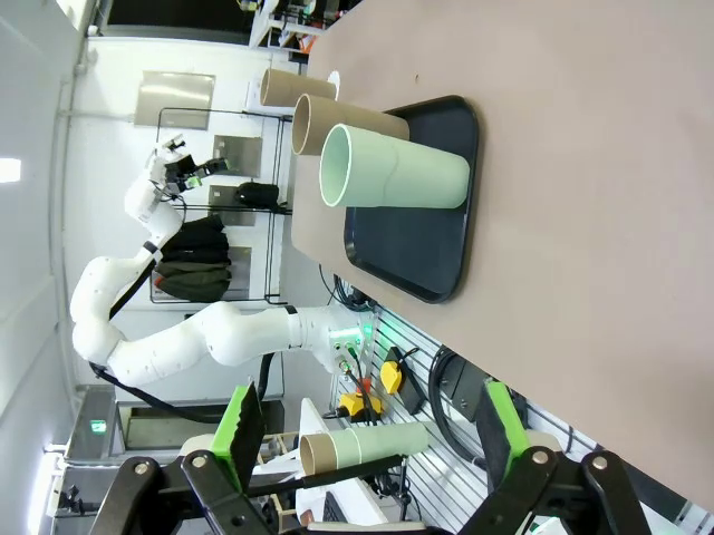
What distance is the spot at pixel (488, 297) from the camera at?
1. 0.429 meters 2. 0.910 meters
1
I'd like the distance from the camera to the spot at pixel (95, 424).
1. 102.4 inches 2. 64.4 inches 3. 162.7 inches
3
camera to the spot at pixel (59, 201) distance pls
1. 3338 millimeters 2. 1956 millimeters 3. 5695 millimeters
1
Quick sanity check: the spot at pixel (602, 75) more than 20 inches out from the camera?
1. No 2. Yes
1
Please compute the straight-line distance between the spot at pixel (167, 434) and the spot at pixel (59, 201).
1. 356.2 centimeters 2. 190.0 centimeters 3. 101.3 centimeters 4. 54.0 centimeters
1
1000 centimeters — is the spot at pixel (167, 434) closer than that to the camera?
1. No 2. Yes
2
